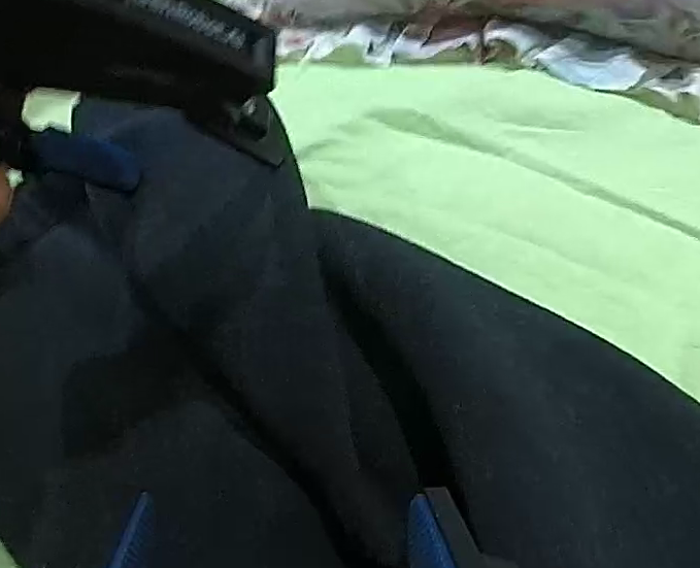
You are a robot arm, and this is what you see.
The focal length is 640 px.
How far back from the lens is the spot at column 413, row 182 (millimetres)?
282 mm
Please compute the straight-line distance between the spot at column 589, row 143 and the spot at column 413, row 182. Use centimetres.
8.4 cm
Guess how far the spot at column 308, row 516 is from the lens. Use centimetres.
17.3 cm
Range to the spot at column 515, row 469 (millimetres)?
154 mm
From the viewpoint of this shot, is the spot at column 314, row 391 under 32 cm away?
yes
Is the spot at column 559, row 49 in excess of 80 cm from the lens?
no
